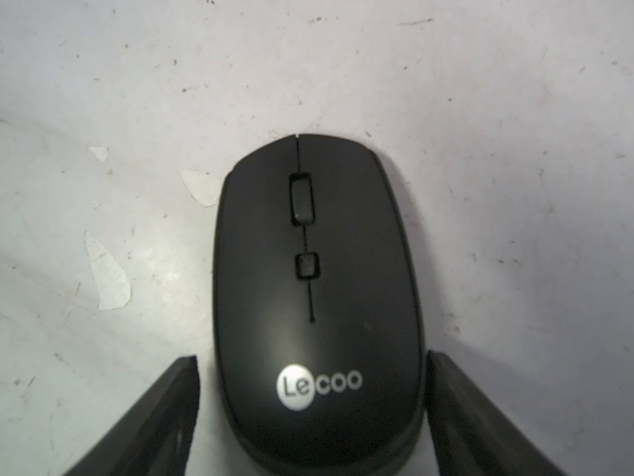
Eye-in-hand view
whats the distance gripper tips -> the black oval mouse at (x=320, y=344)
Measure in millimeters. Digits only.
22
